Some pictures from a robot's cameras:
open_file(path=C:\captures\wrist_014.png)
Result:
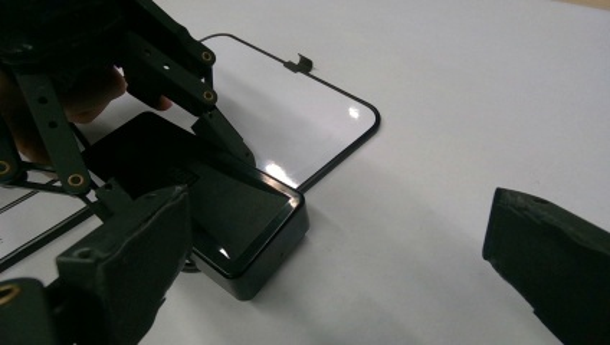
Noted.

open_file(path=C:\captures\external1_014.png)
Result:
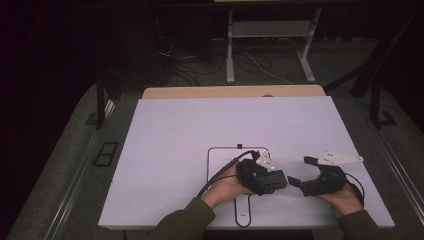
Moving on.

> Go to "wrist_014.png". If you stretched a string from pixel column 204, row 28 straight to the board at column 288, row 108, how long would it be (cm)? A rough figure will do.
That's roughly 18 cm.
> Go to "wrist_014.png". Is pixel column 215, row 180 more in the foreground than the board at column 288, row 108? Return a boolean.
true
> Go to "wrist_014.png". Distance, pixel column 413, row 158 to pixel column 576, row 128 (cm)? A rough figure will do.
I'd say 11 cm.
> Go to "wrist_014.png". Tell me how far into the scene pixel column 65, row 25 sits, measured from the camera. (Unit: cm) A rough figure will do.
Roughly 13 cm from the viewpoint.
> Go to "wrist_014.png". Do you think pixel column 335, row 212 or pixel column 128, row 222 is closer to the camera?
Pixel column 128, row 222 sits closer.
